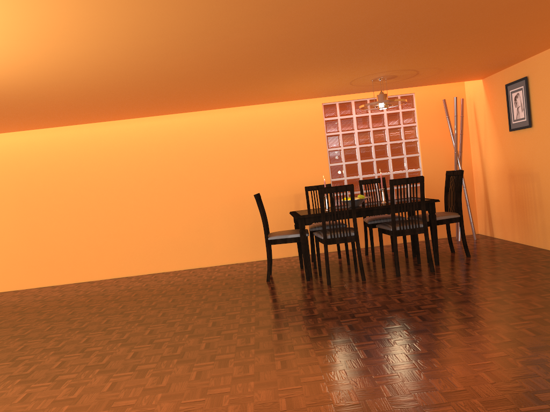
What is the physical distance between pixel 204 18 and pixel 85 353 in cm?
204

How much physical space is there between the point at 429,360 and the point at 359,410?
55 cm

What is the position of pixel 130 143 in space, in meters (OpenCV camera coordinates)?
(-1.64, -0.71, 5.40)

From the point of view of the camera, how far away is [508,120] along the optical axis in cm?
461

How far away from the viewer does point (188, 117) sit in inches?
213

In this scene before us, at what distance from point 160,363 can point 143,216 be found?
3.12m

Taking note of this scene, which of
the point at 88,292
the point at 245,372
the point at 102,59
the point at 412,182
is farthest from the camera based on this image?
the point at 88,292

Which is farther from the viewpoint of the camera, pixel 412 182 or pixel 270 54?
pixel 412 182

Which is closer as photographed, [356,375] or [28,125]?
[356,375]

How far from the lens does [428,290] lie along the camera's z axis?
11.1 ft

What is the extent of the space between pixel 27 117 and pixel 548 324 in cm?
425

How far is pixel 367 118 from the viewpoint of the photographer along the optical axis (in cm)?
550

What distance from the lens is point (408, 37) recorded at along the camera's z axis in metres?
3.05

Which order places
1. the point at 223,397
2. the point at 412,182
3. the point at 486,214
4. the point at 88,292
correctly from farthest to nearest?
the point at 486,214 → the point at 88,292 → the point at 412,182 → the point at 223,397

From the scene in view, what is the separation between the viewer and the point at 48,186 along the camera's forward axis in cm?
539

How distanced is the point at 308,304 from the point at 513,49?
8.46 ft

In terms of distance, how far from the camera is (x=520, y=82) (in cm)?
435

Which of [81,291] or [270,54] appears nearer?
[270,54]

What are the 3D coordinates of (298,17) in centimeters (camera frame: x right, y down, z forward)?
(12, -96, 244)

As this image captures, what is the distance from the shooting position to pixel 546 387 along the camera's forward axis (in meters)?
1.81

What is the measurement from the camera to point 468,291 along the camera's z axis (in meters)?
3.24

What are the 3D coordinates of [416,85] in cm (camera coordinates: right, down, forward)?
(148, -126, 497)

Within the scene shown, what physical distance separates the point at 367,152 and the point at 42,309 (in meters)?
3.73
